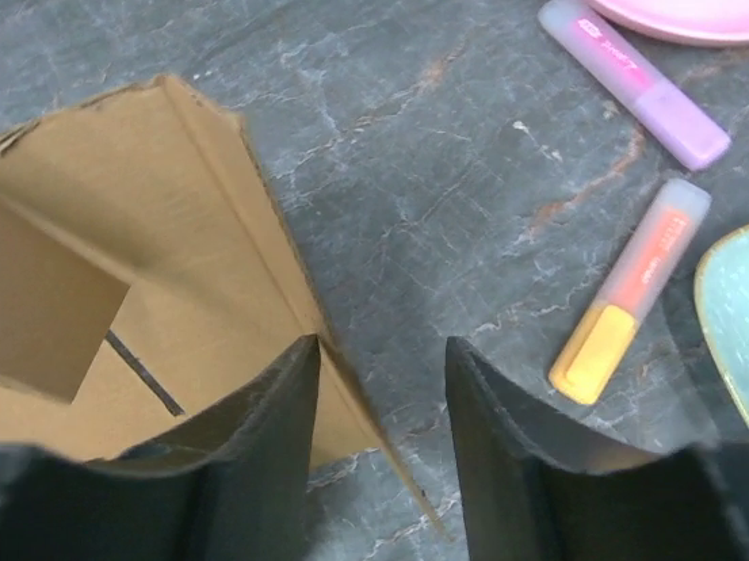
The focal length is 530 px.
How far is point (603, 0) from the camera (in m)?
0.264
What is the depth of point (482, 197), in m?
0.273
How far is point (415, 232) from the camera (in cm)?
27.2
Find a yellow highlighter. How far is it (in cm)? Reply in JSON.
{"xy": [600, 340], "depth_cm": 23.6}
